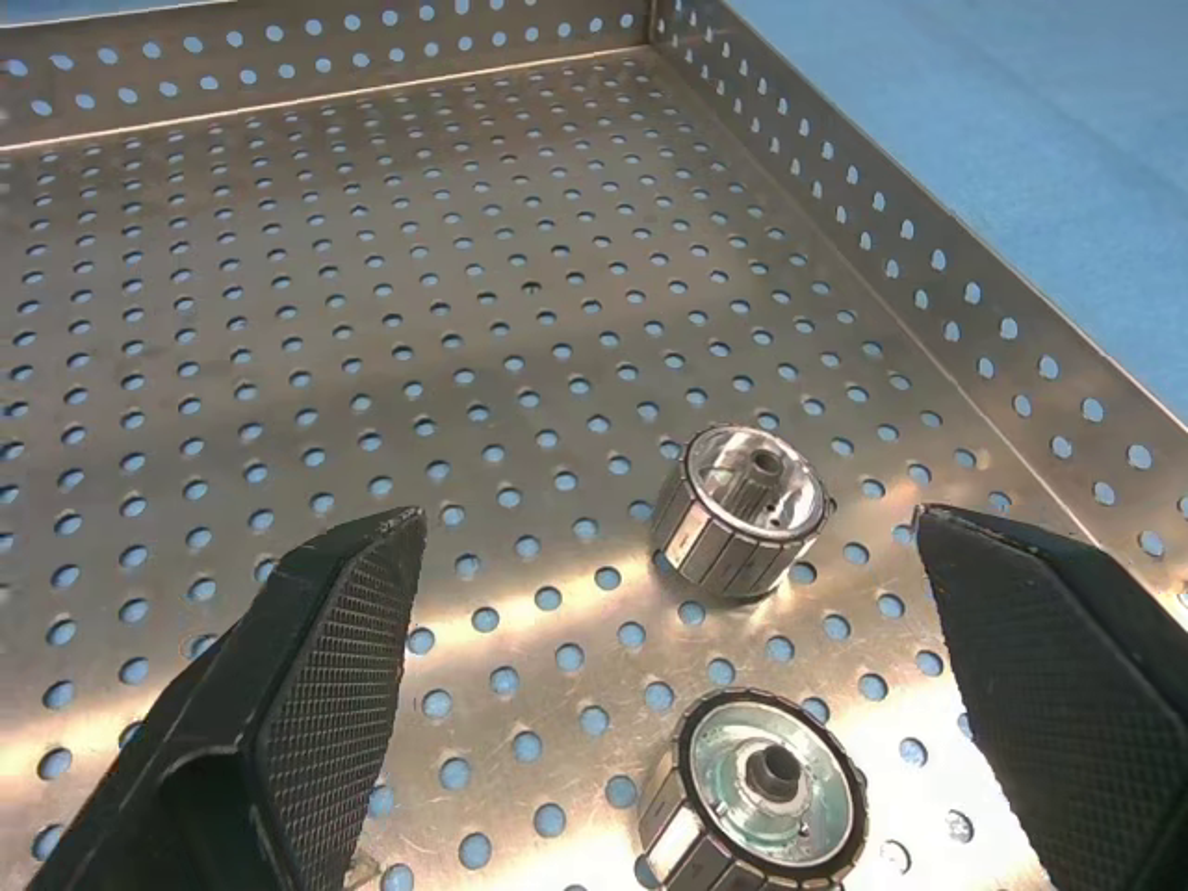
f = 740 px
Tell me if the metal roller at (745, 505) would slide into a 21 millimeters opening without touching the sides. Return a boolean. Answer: false
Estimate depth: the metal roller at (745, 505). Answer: 181 millimeters
